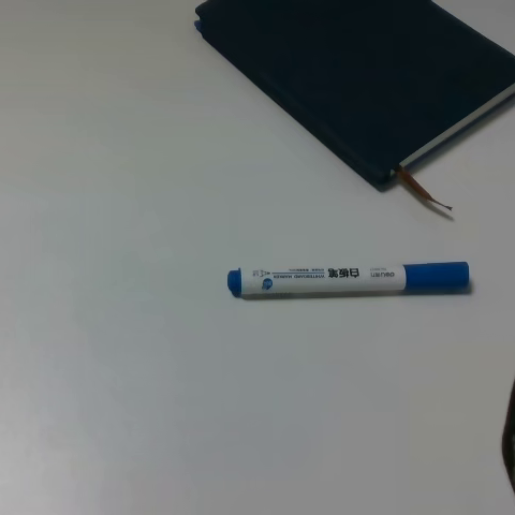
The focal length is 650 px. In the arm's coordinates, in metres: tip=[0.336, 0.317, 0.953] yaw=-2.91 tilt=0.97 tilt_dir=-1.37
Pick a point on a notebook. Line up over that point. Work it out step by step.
Notebook: at (383, 79)
Spot straight below the gripper: below the picture
Gap right in the picture: about 0.133 m
Gap up in the picture: about 0.320 m
Picture right, in the arm's axes = (cos(yaw), sin(yaw)) = (cos(-2.91), sin(-2.91)) = (-0.973, -0.230)
Picture up, in the arm's axes = (-sin(yaw), cos(yaw)) = (0.230, -0.973)
Move = gap right * picture right + gap up * picture up = 0.133 * (-0.973, -0.230) + 0.320 * (0.230, -0.973) = (-0.056, -0.342) m
Goal = tip + move = (0.336, 0.317) + (-0.056, -0.342) = (0.280, -0.025) m
Distance to move = sqrt((-0.056)^2 + (-0.342)^2) = 0.347 m
Lined up already (within 0.02 m)? 0.347 >= 0.02, so no
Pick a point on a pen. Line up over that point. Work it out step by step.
Pen: at (431, 276)
Spot straight below the gripper: below the picture
Gap right in the picture: about 0.137 m
Gap up in the picture: about 0.157 m
Picture right, in the arm's axes = (cos(yaw), sin(yaw)) = (cos(-2.91), sin(-2.91)) = (-0.973, -0.230)
Picture up, in the arm's axes = (-sin(yaw), cos(yaw)) = (0.230, -0.973)
Move = gap right * picture right + gap up * picture up = 0.137 * (-0.973, -0.230) + 0.157 * (0.230, -0.973) = (-0.097, -0.184) m
Goal = tip + move = (0.336, 0.317) + (-0.097, -0.184) = (0.239, 0.133) m
Distance to move = sqrt((-0.097)^2 + (-0.184)^2) = 0.208 m
Lined up already (within 0.02 m)? 0.208 >= 0.02, so no
